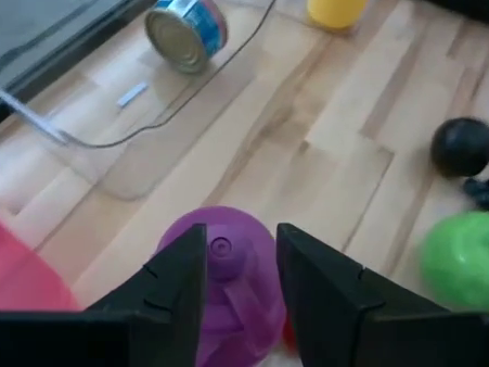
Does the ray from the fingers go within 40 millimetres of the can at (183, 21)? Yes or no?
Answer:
No.
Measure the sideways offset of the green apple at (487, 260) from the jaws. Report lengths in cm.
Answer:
Right 18.4 centimetres.
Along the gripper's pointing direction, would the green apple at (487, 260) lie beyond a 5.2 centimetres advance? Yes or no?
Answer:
Yes.
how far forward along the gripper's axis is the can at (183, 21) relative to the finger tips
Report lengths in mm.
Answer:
Approx. 275 millimetres.
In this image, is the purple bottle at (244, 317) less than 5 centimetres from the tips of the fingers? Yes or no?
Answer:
Yes.
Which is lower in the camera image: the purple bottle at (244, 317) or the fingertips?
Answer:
The purple bottle at (244, 317).
